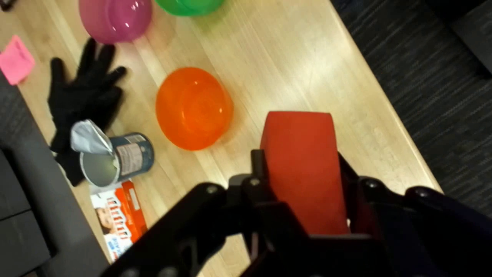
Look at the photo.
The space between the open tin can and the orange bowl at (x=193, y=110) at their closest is 5.9 centimeters.
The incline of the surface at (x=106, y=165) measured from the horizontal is 8 degrees.
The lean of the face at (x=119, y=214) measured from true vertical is 83 degrees.
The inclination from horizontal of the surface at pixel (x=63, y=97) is 20 degrees.
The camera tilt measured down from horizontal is 67 degrees.
